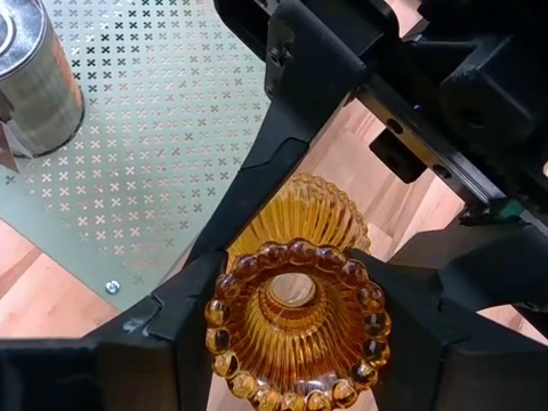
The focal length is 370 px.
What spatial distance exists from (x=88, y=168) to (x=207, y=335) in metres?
0.221

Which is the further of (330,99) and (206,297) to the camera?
(330,99)

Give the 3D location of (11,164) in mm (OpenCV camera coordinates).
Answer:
(-152, -23, 203)

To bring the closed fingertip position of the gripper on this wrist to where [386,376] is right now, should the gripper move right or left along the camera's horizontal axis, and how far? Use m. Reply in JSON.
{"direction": "right", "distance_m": 0.022}

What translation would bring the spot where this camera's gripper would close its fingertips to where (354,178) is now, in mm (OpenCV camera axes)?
(95, -53, 354)

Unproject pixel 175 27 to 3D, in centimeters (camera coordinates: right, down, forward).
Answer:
(-8.3, -14.9, 30.5)

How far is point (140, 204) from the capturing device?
0.259 meters

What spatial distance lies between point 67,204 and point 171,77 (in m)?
0.127

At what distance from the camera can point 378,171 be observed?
0.474 meters

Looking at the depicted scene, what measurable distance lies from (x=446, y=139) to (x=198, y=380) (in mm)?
97

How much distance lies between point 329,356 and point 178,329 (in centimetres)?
4.1

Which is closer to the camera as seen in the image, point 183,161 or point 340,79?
point 340,79

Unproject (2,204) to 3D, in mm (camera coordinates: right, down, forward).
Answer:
(-183, 0, 236)

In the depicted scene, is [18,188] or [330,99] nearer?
[330,99]

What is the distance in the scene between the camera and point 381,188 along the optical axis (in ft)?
1.538

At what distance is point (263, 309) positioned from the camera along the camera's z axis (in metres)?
0.097

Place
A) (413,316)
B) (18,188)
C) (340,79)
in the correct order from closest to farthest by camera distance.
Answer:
(413,316) → (340,79) → (18,188)

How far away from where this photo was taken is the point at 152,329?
6.1cm

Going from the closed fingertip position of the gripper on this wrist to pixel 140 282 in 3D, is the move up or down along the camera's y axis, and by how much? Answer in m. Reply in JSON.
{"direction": "down", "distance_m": 0.032}

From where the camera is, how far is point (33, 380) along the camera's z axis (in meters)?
0.034

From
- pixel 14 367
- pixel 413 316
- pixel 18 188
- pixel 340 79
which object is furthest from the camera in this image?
pixel 18 188

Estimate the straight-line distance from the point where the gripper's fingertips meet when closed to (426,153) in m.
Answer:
0.060

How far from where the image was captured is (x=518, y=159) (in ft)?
0.337

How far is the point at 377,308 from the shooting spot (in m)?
0.082

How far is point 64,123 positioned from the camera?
0.793 ft

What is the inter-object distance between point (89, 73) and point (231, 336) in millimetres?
269

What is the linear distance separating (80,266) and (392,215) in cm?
35.4
